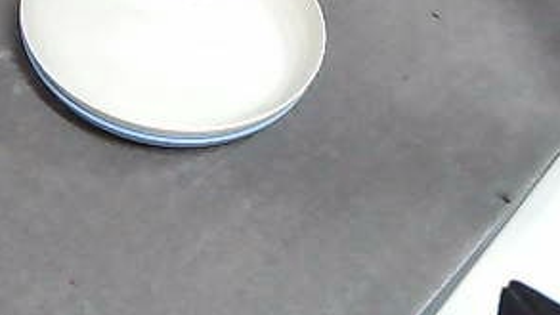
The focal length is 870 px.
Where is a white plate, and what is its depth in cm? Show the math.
Position in the image: (172, 54)
Edges: (21, 29), (323, 29)
Size in the image = 323 - 21 = 302 px
Actual size ≈ 20.4 cm
Distance = focal length * actual size / size in the image = 870 * 20.4 / 302 = 58.8 cm
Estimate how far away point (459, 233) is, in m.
0.535
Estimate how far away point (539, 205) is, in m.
0.555
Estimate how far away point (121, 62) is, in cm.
57.2
